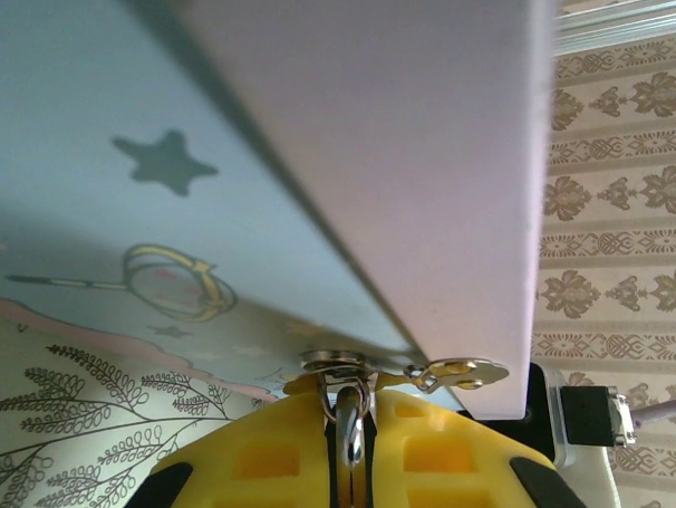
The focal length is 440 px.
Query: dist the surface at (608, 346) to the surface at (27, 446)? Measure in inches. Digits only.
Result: 26
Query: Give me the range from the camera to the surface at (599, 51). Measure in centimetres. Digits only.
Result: 65
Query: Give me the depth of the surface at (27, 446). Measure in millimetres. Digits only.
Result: 80
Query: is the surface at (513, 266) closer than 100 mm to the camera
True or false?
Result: true
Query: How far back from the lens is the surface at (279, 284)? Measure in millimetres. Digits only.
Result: 61
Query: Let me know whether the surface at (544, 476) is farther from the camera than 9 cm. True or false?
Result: false
